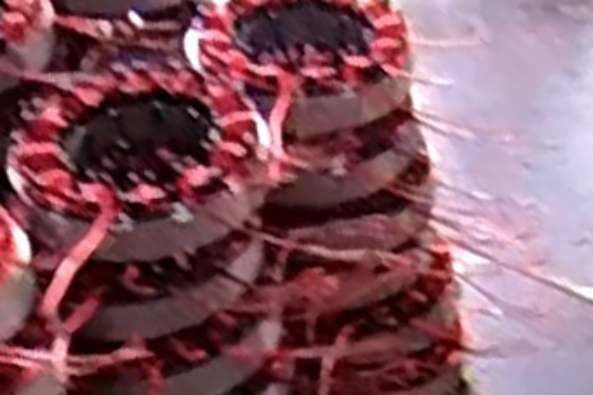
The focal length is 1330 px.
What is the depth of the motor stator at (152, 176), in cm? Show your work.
Opposite edges: (5, 164), (267, 164)
Physical size ≈ 9.4 cm
Size in pixels = 267 - 5 = 262 px
Depth = focal length × physical size / size in pixels = 1330 × 9.4 / 262 = 47.7 cm
